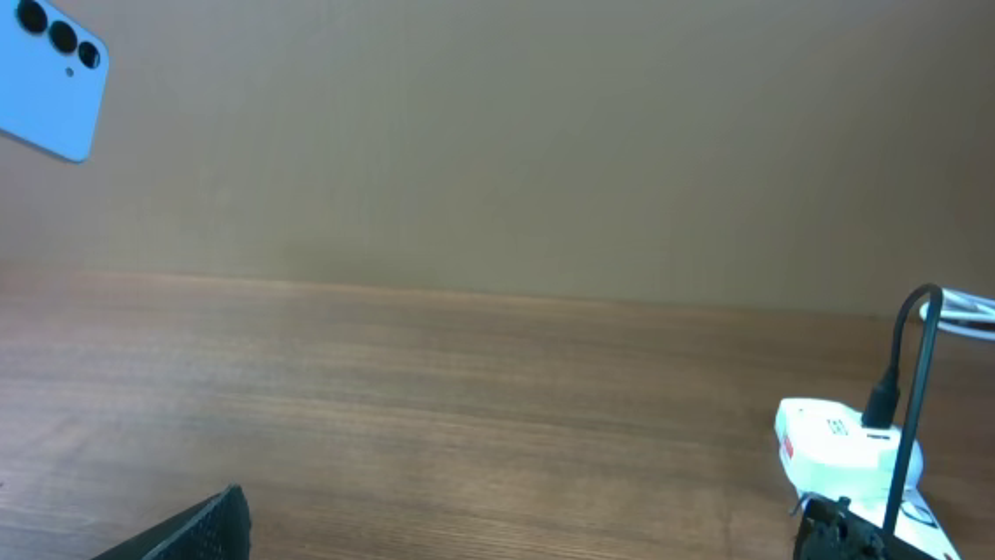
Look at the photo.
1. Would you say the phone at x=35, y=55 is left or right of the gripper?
left
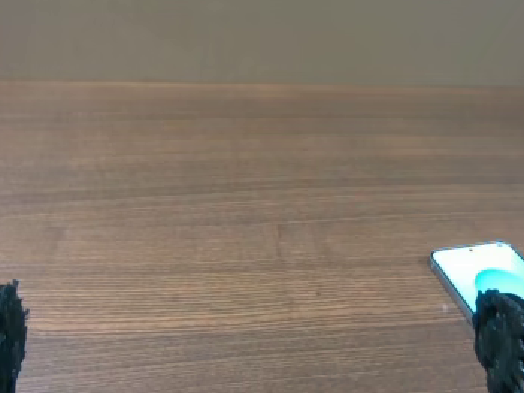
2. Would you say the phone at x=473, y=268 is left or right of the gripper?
right
